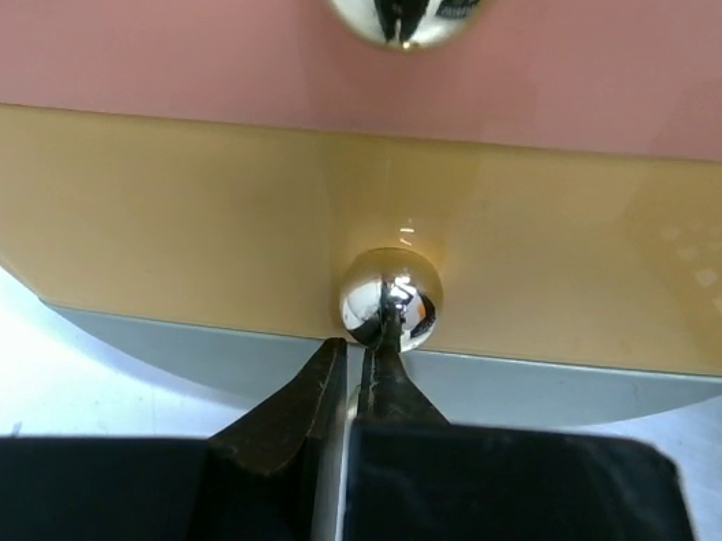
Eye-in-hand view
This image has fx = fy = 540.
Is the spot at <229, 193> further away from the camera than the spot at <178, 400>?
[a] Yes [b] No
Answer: b
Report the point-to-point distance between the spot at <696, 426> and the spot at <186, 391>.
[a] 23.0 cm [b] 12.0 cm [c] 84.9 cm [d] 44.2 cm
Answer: a
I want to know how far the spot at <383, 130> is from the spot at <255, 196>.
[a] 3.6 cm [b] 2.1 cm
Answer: a
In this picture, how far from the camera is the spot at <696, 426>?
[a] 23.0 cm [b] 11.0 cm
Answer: a
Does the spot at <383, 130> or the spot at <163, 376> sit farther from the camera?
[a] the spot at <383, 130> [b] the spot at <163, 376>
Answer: b
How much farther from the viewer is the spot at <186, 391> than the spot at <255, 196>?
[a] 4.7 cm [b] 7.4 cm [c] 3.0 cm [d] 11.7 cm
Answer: d
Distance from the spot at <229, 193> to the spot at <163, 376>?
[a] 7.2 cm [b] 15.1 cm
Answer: b
